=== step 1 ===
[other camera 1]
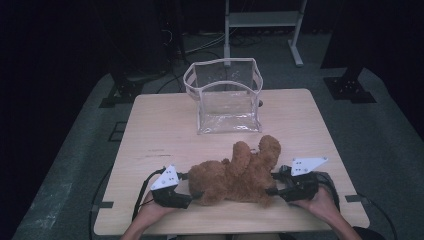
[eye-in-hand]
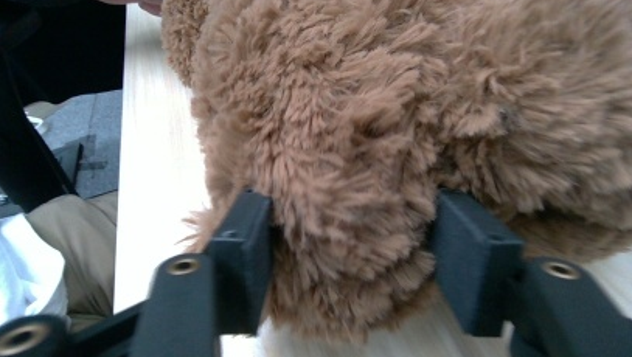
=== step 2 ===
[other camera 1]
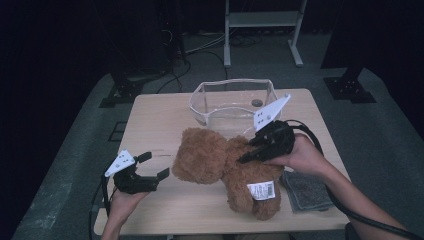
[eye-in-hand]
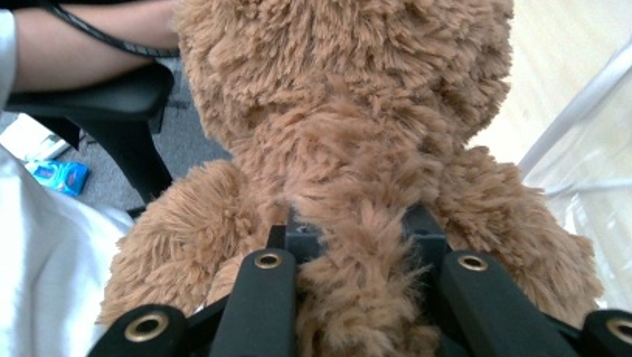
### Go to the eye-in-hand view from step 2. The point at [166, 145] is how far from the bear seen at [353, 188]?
~136 centimetres

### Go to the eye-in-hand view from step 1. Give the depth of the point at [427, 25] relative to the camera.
~9 centimetres

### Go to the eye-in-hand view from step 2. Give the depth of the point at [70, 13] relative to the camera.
~35 centimetres

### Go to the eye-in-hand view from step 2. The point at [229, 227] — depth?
~11 centimetres

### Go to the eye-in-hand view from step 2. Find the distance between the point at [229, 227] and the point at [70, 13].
~38 centimetres

